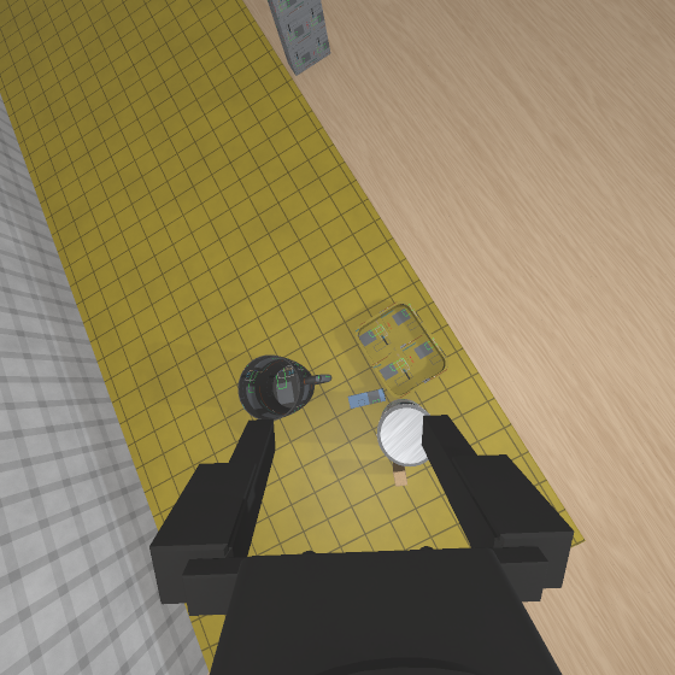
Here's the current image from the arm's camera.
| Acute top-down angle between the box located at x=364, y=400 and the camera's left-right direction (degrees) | 13 |
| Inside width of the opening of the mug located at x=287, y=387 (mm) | 79 |
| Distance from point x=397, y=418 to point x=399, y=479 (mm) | 104 |
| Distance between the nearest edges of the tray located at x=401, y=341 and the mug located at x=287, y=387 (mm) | 59 |
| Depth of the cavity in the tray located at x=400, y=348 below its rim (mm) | 17 |
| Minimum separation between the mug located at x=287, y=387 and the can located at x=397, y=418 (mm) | 81 |
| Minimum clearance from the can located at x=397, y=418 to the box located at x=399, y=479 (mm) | 20 |
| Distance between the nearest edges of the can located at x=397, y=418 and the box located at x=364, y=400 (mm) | 6 |
